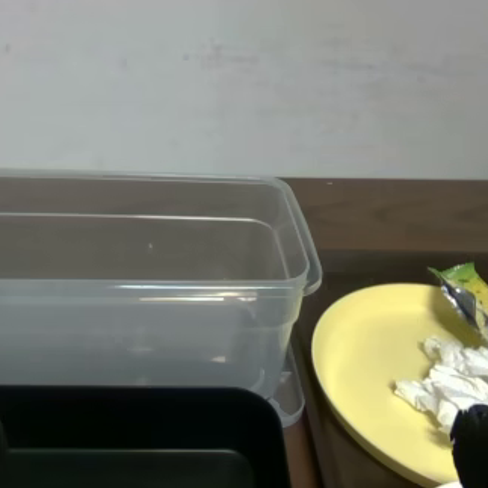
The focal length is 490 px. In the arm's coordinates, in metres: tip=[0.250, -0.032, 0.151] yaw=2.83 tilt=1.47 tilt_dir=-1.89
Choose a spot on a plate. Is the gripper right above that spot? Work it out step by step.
Plate: at (375, 364)
Going straight down, the gripper lands: below the picture
Gap right in the picture ≈ 0.114 m
Gap up in the picture ≈ 0.186 m
Picture right, in the arm's axes = (cos(yaw), sin(yaw)) = (cos(2.83), sin(2.83)) = (-0.952, 0.307)
Picture up, in the arm's axes = (-sin(yaw), cos(yaw)) = (-0.307, -0.952)
Move = gap right × picture right + gap up × picture up = 0.114 × (-0.952, 0.307) + 0.186 × (-0.307, -0.952) = (-0.166, -0.142) m
New position = tip + move = (0.250, -0.032) + (-0.166, -0.142) = (0.084, -0.174) m
Distance to move = √((-0.166)² + (-0.142)²) = 0.218 m
Lined up (within 0.02 m)? 0.218 ≥ 0.02, so no
